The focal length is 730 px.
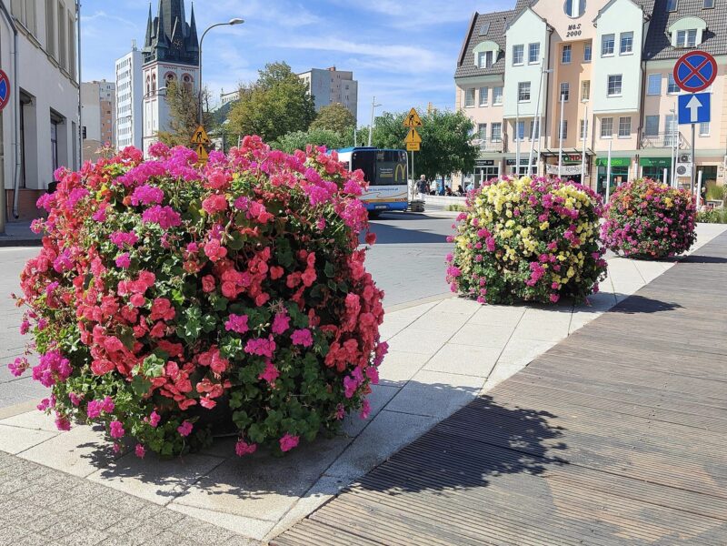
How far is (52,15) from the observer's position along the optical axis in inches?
1059

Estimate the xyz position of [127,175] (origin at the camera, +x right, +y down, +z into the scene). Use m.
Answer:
(-1.16, -0.48, 3.57)

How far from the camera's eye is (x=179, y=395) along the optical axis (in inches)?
132

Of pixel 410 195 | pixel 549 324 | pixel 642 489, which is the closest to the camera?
pixel 642 489

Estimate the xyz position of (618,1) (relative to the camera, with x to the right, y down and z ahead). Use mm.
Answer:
(18861, -20071, 53688)

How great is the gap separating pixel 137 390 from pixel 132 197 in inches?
36.3

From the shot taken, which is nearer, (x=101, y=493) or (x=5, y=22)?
(x=101, y=493)

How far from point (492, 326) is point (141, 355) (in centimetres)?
451

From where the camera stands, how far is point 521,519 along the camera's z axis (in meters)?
3.14

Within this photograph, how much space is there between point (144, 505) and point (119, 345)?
0.72 metres

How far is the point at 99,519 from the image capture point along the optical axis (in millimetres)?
3076

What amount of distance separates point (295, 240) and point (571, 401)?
229 cm

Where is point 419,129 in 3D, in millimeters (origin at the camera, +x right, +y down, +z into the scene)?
(4316, -11053, 56031)

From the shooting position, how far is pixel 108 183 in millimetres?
3643

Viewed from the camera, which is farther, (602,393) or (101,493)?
(602,393)

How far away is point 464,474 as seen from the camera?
3.58 m

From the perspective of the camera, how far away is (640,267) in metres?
12.7

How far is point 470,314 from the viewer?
25.9ft

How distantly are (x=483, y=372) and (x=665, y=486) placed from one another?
208 cm

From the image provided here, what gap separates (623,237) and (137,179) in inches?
465

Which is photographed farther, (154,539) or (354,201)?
(354,201)

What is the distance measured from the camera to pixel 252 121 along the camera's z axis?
7500cm

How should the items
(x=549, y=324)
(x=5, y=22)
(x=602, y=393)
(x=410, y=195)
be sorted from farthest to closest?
(x=410, y=195) > (x=5, y=22) > (x=549, y=324) > (x=602, y=393)
